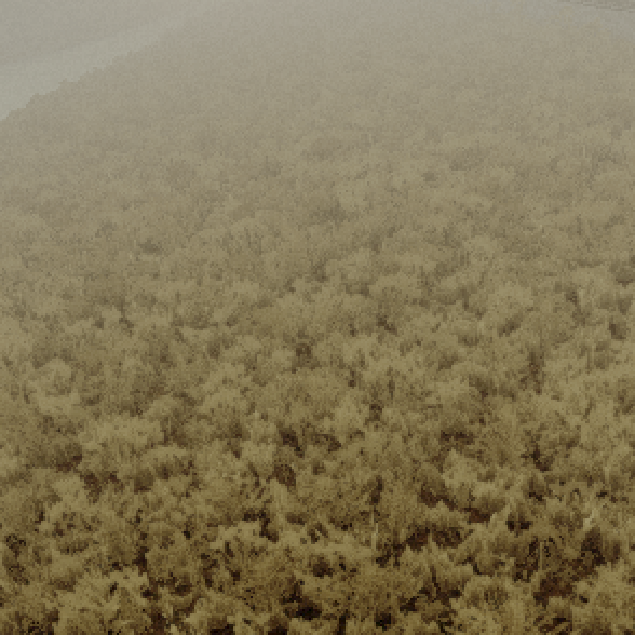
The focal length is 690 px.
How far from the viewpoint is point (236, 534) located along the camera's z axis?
601 centimetres

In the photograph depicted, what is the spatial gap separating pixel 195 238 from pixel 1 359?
431 centimetres

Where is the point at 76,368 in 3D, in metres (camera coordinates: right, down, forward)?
(-3.54, 0.76, 9.74)

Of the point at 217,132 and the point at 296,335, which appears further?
the point at 217,132

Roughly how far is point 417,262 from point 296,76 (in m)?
18.0

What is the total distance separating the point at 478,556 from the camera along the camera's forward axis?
18.9 feet

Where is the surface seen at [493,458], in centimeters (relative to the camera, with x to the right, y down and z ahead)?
(166, 140, 681)

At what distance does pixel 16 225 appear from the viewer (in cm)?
1401

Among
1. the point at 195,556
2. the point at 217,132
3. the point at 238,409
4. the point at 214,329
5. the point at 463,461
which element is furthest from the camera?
the point at 217,132

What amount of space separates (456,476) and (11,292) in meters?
8.61

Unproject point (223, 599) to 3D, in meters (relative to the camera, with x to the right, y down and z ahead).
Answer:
(-0.81, 2.44, 5.67)

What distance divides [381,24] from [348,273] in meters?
24.9

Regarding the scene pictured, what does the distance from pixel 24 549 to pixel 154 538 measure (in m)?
1.37

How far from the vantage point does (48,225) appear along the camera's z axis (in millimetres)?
14664

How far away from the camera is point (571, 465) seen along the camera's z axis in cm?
692

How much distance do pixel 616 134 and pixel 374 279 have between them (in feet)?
26.7

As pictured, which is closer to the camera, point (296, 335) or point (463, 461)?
point (463, 461)

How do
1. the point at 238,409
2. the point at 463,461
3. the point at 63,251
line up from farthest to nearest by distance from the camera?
the point at 63,251 → the point at 238,409 → the point at 463,461

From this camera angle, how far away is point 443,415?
781 centimetres

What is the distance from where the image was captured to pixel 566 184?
12.5 meters

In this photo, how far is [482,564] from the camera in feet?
19.1

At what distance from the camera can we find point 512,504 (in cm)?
625

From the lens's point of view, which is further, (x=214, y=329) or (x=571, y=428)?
(x=214, y=329)
